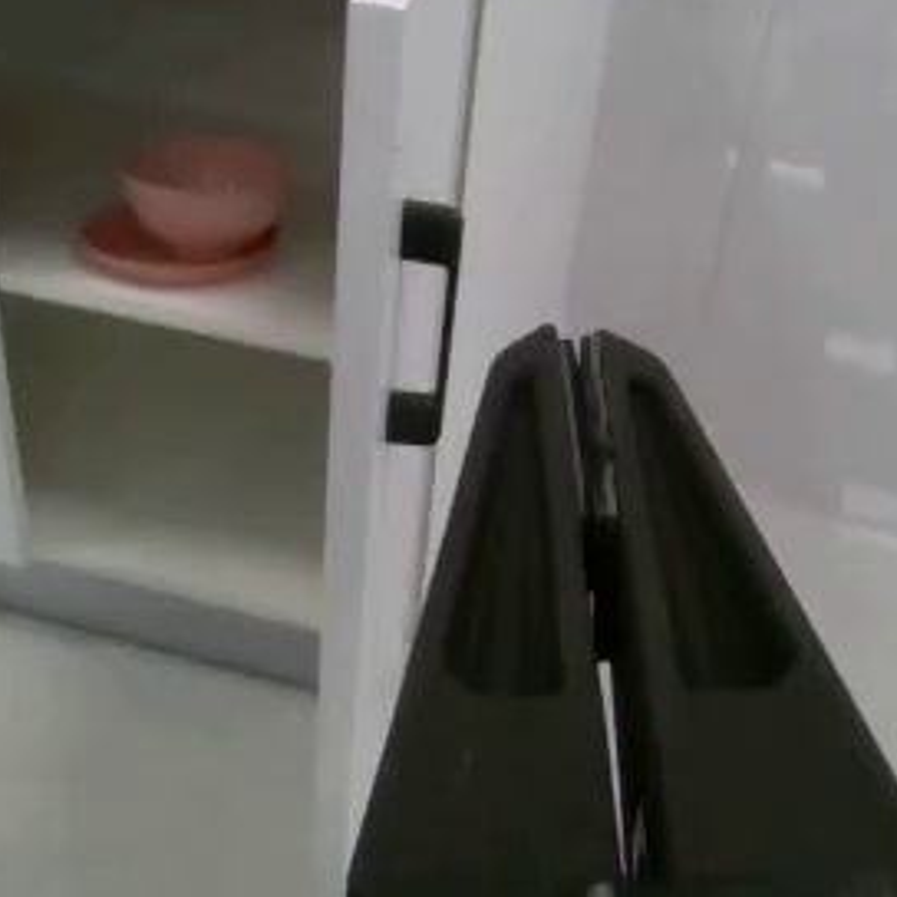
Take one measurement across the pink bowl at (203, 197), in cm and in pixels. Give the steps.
True span ≈ 13.2 cm
Edge pixels: (123, 197), (281, 197)
Span in the image = 281 - 123 = 158 px
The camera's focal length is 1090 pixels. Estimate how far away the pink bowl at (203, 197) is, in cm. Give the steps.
Distance = focal length · true span / span in the image = 1090 · 13.2 / 158 = 91.1 cm
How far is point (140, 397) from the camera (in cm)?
122.1
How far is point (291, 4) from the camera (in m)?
1.197
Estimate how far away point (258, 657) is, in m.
1.083
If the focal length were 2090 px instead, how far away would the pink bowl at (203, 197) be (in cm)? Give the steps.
Distance = focal length · true span / span in the image = 2090 · 13.2 / 158 = 174.6 cm
